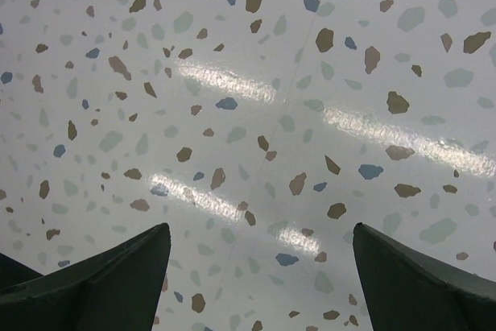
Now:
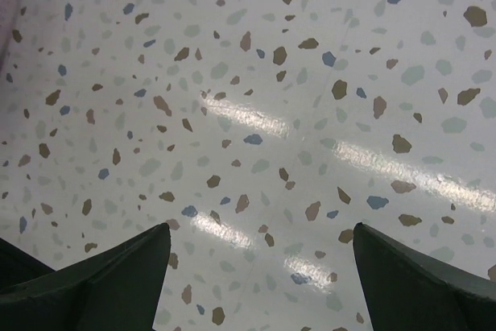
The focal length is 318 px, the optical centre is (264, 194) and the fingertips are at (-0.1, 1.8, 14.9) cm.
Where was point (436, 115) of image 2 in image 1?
[437, 67]
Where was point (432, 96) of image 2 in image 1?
[434, 43]
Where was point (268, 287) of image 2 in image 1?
[251, 270]
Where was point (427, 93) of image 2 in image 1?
[428, 40]
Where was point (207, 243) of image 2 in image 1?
[181, 225]
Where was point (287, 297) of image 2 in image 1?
[272, 280]
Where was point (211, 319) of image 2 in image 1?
[190, 306]
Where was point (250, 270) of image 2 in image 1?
[230, 252]
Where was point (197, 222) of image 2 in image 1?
[169, 201]
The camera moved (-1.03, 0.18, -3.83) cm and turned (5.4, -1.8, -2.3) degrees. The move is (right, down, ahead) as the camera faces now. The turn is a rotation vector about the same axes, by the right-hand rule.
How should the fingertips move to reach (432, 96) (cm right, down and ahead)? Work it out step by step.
Match in image 1: (434, 43)
Lens distortion: small
With the camera's turn undone = (434, 43) rotated by (-5.4, 1.8, 2.3) degrees = (445, 83)
Parallax in x = 445 - 432 = 13 px
Pixels from centre = 445 - 264 = 181 px
Depth = (focal length × move right - pixels from centre × move ahead) / parallax = (318 × (-1.03) - 181 × (-3.83)) / 13 = (-327.54 - (-693.23)) / 13 = 365.69 / 13 = 28.1 cm
Right of the camera ≈ 15.1 cm
Down from the camera ≈ -8.8 cm
Offset = (right, down, depth) - fingertips = (15.1, -8.8, 28.1) - (-0.1, 1.8, 14.9) = (15.2, -10.6, 13.2) cm
If I closed now, would that point be between the fingertips? no
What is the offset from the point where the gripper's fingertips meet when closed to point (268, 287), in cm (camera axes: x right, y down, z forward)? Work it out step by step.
Match in image 1: (251, 270)
Lens distortion: small
With the camera's turn undone = (251, 270) rotated by (-5.4, 1.8, 2.3) degrees = (257, 302)
Parallax in y = 302 - 287 = 15 px
Pixels from centre = 302 - 194 = 108 px
Depth = (focal length × move down - pixels from centre × move ahead) / parallax = (318 × 0.18 - 108 × (-3.83)) / 15 = (57.24 - (-413.64)) / 15 = 470.88 / 15 = 31.4 cm
Right of the camera = (x - centre x) × depth / focal length = (268 - 264) × 31.4 / 318 = 0.4 cm
Down from the camera = (y - centre y) × depth / focal length = (287 - 194) × 31.4 / 318 = 9.2 cm
Offset = (right, down, depth) - fingertips = (0.4, 9.2, 31.4) - (-0.1, 1.8, 14.9) = (0.5, 7.4, 16.5) cm
If I closed now, would that point be between the fingertips? no
